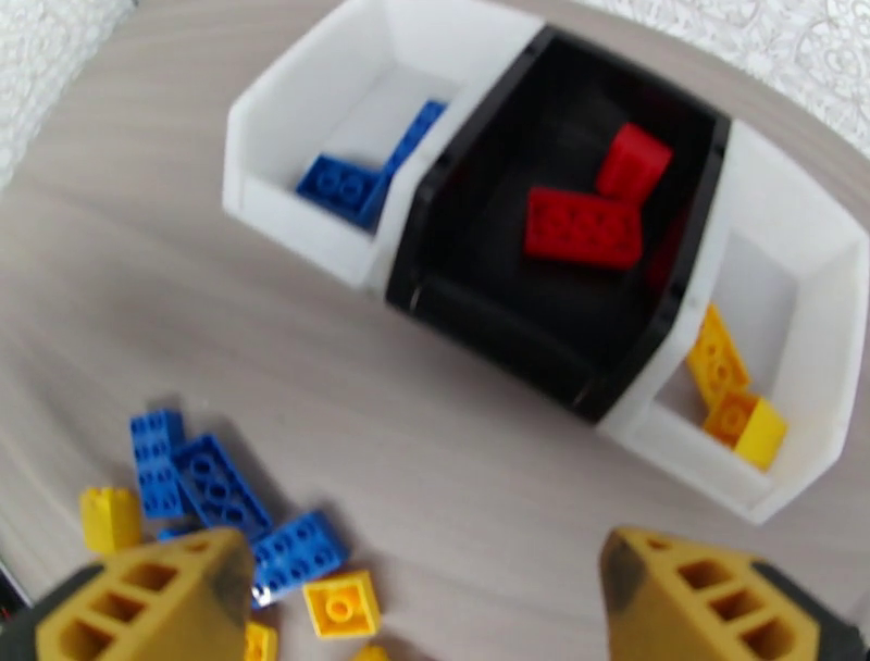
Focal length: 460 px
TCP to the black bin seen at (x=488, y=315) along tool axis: 12.6 centimeters
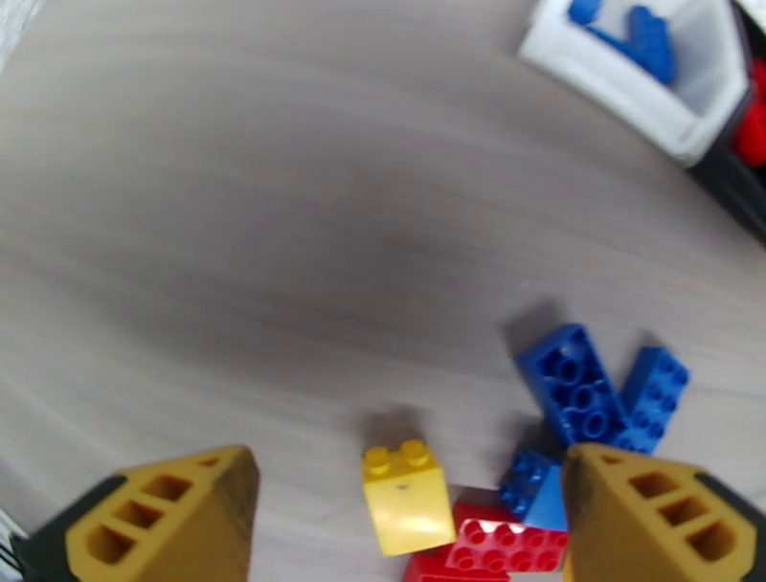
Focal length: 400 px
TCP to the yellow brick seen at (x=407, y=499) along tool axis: 2.4 centimeters
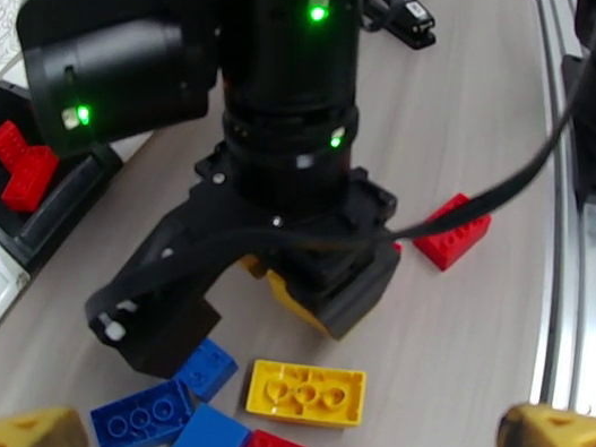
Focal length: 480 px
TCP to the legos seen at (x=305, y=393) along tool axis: 12.2 centimeters
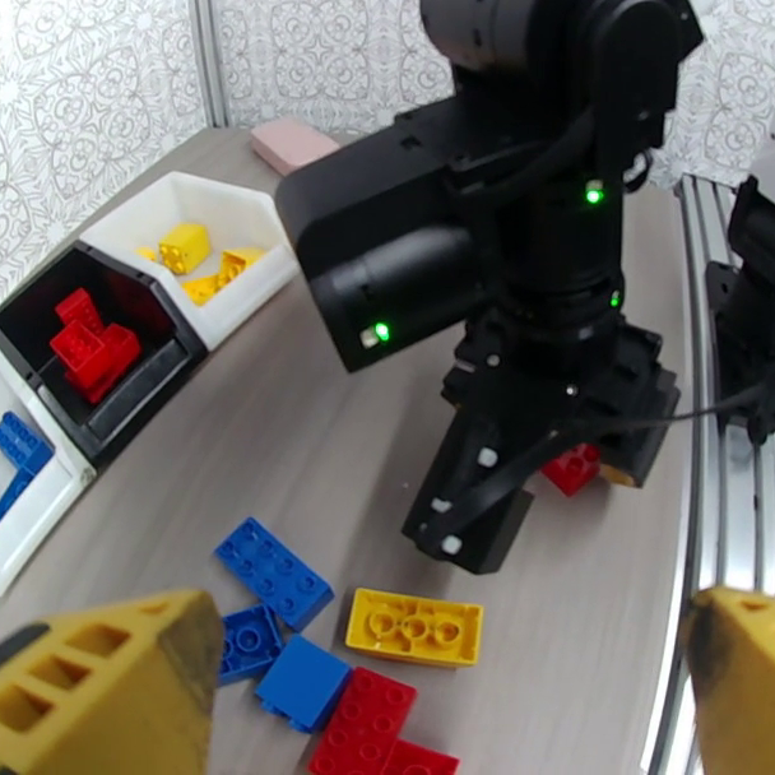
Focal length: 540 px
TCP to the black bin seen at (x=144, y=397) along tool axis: 21.3 centimeters
